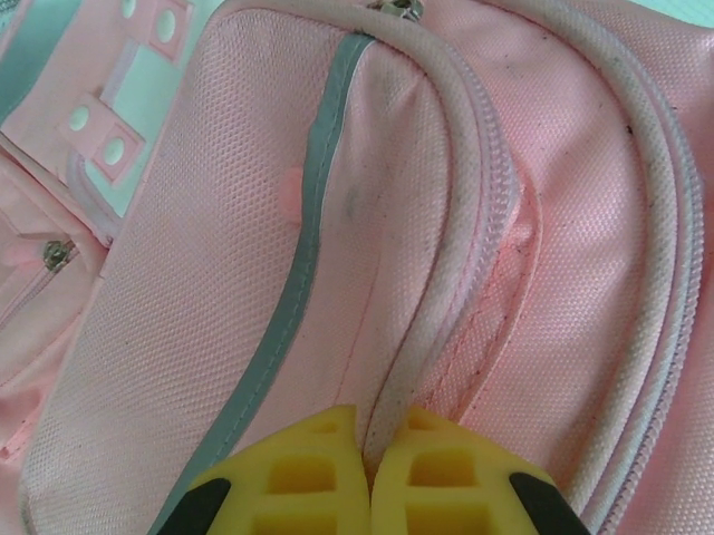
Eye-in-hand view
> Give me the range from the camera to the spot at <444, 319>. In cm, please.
About 8.0 centimetres from the camera.
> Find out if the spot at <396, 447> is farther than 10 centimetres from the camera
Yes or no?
No
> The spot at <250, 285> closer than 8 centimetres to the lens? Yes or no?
No
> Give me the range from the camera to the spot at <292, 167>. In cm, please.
12.3 centimetres, roughly.
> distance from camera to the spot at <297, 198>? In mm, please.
About 123 millimetres.
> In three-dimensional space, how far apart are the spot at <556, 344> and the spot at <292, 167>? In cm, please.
roughly 8.2 centimetres
